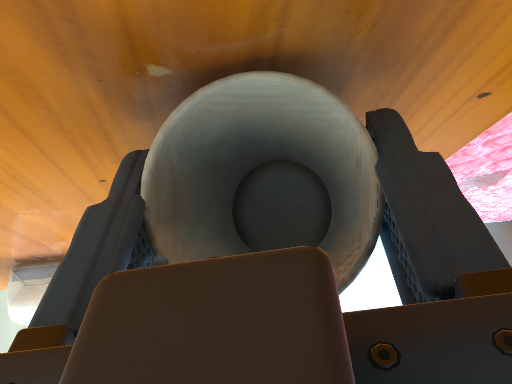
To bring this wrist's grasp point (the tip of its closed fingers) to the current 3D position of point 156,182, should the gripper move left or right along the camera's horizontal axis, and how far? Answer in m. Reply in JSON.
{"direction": "left", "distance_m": 0.033}

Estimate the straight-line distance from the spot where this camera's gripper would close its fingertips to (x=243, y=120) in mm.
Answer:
17

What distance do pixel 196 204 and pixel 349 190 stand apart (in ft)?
0.188

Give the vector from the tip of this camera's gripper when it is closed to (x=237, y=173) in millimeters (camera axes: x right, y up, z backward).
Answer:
(-11, -2, -45)

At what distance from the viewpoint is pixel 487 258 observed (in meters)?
0.088

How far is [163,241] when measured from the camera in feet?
0.443

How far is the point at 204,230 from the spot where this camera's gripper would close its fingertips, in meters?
0.036

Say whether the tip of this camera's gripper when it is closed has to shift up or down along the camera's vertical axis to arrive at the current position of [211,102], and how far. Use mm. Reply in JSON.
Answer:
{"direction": "up", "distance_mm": 18}

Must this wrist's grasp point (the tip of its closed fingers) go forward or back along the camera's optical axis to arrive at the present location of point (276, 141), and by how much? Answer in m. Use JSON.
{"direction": "forward", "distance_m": 0.028}

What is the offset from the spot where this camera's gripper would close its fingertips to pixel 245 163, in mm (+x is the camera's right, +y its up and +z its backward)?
(-7, 3, -43)

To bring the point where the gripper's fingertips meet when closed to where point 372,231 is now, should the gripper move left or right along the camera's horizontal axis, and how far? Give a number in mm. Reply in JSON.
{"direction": "right", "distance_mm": 30}

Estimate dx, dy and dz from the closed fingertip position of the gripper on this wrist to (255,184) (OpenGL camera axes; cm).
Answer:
(-0.3, -0.7, -5.4)

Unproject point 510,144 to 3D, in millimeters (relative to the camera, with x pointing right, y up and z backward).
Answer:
(639, 119, -1116)

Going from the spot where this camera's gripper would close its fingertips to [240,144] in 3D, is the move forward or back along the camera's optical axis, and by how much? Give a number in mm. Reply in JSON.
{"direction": "forward", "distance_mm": 22}

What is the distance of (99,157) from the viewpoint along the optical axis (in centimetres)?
19.1

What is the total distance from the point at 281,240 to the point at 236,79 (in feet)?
0.313

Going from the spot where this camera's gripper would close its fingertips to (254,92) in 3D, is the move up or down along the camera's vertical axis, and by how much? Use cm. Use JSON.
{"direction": "up", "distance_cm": 2.1}

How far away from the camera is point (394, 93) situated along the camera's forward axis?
0.545 feet

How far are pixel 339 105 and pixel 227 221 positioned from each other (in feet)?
0.303

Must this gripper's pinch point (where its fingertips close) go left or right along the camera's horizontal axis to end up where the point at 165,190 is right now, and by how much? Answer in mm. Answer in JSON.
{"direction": "left", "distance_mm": 32}
